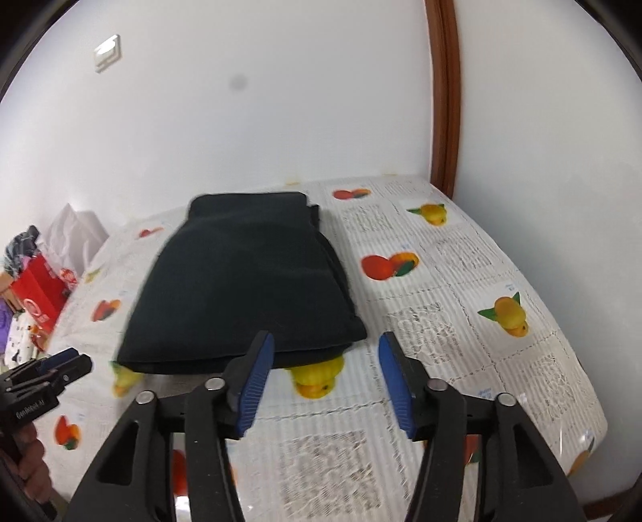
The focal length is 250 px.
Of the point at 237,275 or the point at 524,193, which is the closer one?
the point at 237,275

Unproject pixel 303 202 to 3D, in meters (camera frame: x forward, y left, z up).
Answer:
(0.342, 0.030, 0.098)

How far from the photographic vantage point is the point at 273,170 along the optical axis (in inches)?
21.55

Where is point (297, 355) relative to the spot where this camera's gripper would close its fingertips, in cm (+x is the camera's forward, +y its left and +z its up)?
(9.0, 2.7, -4.1)

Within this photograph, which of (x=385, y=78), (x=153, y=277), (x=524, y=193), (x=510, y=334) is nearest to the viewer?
(x=510, y=334)

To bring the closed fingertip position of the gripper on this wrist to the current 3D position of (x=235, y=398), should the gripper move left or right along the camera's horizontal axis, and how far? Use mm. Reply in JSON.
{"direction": "left", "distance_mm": 30}

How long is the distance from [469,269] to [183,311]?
36.4 cm

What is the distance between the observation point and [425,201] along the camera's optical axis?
45.6 cm

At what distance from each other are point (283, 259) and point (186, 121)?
469mm

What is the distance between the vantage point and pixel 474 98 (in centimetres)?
36.0

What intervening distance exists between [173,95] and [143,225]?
0.340 meters

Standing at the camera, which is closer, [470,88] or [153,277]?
[153,277]

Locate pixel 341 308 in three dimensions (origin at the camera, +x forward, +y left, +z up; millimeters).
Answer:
(208, -13, -31)

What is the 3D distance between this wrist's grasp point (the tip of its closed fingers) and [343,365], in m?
0.118

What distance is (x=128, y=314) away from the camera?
0.295 metres

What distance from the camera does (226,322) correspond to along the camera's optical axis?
0.206 metres

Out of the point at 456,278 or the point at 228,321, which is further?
the point at 456,278

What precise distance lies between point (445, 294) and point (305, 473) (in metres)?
0.251

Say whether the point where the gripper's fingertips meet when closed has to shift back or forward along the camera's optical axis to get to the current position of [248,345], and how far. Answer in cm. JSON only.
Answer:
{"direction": "forward", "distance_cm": 6.4}

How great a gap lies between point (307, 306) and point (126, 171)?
2.105ft

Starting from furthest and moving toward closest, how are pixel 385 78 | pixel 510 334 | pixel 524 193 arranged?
pixel 385 78, pixel 524 193, pixel 510 334

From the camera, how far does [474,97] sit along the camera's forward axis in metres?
0.358

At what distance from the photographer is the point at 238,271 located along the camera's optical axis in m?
0.244

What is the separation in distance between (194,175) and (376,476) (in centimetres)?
65.6

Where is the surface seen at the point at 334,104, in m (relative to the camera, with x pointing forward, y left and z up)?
(0.460, -0.020, 0.372)

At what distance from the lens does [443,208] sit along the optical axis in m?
0.430

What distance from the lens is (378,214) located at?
0.432 meters
